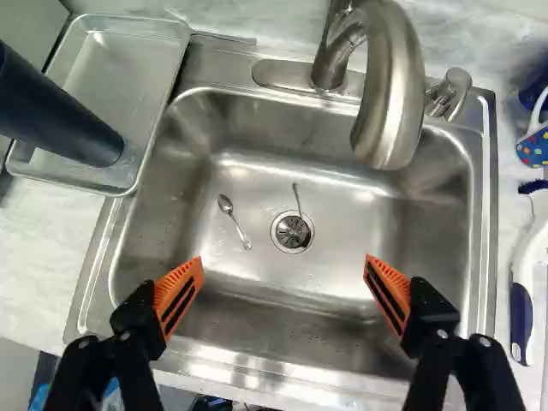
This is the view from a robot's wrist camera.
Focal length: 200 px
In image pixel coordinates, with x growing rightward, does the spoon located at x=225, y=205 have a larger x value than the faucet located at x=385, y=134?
no

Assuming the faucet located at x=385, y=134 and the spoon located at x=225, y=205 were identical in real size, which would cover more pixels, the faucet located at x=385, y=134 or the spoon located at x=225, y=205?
the faucet

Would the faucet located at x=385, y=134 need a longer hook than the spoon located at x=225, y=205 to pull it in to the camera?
no

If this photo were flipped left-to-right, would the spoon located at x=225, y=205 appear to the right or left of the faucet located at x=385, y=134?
right

